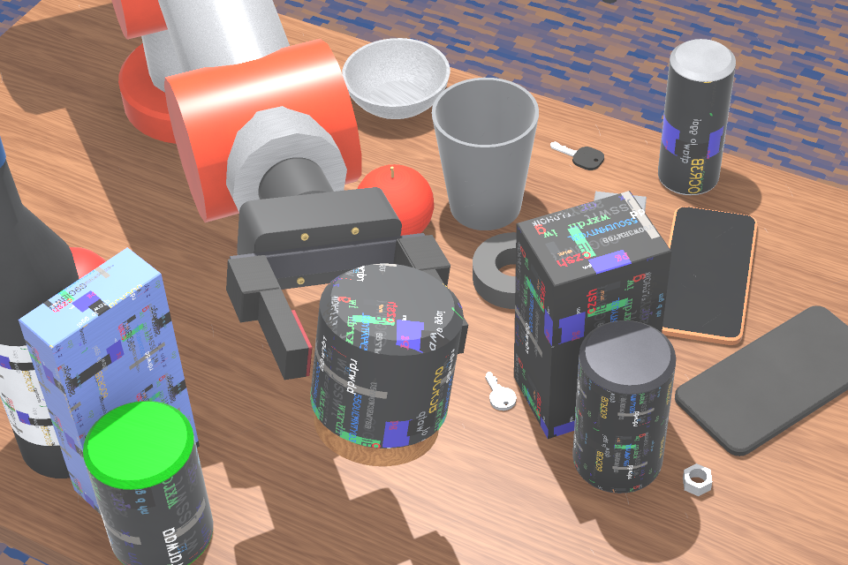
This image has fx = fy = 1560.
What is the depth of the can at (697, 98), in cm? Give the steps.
Actual size ≈ 13.9 cm
Endpoints: (686, 195), (705, 39)
Size in pixels = √((705 - 686)² + (195 - 39)²) = 157 px
Distance = focal length × actual size / size in pixels = 1560 × 13.9 / 157 = 138.1 cm
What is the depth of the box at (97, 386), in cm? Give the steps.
Actual size ≈ 9.6 cm
Endpoints: (46, 403), (180, 359)
Size in pixels = √((180 - 46)² + (403 - 359)²) = 141 px
Distance = focal length × actual size / size in pixels = 1560 × 9.6 / 141 = 106.2 cm
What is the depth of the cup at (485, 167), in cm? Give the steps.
Actual size ≈ 12.7 cm
Endpoints: (485, 78), (485, 229)
Size in pixels = 229 - 78 = 151 px
Distance = focal length × actual size / size in pixels = 1560 × 12.7 / 151 = 131.2 cm
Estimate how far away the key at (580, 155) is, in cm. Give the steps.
Actual size ≈ 4.8 cm
Endpoints: (550, 145), (602, 162)
Size in pixels = √((602 - 550)² + (162 - 145)²) = 55 px
Distance = focal length × actual size / size in pixels = 1560 × 4.8 / 55 = 136.1 cm
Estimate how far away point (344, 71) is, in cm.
141.7
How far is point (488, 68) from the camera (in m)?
2.65
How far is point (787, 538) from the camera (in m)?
1.10
